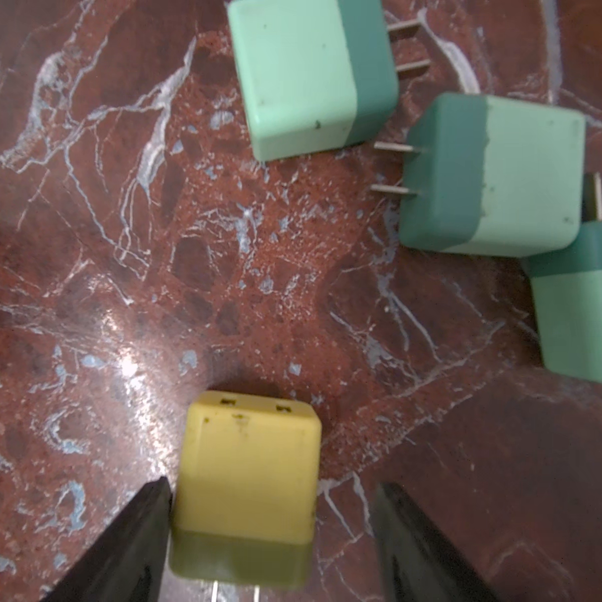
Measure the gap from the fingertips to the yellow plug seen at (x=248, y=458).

1.2 cm

